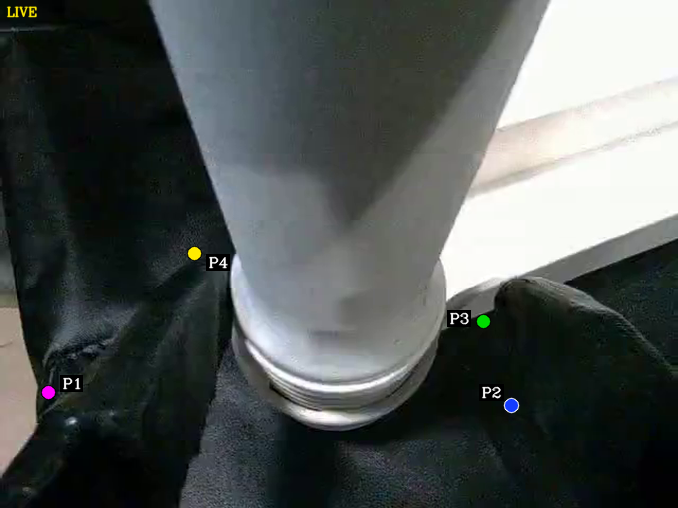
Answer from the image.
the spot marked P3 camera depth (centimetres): 15.4
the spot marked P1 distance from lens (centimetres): 13.6
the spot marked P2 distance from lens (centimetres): 14.0
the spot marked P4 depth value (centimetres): 16.2
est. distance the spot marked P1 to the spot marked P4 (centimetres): 6.6
